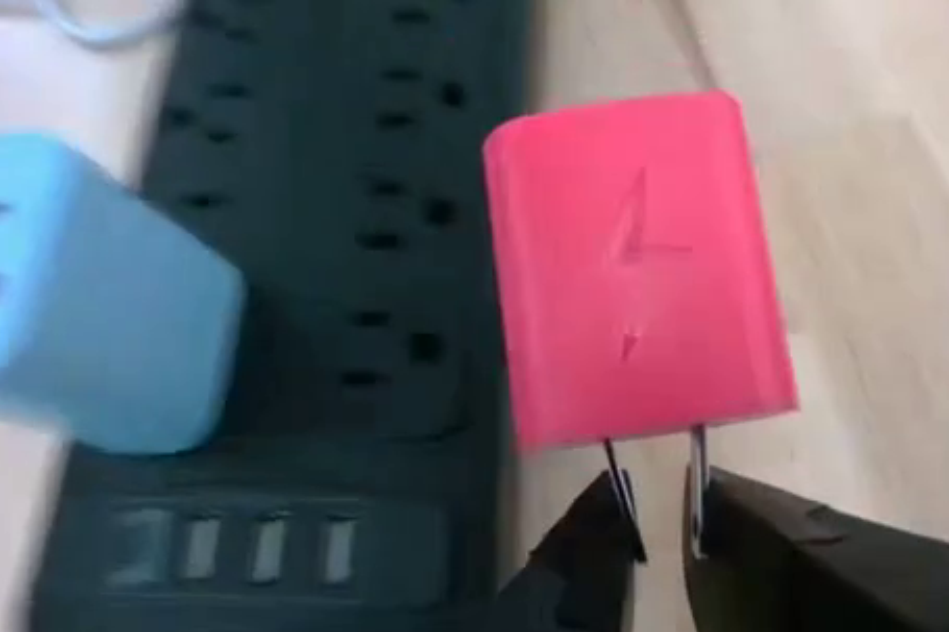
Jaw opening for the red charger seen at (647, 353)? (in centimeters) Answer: 3 cm.
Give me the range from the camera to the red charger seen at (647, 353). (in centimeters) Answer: 8 cm.
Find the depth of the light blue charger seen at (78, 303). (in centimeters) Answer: 10 cm.
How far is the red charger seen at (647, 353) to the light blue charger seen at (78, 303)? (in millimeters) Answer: 87 mm.
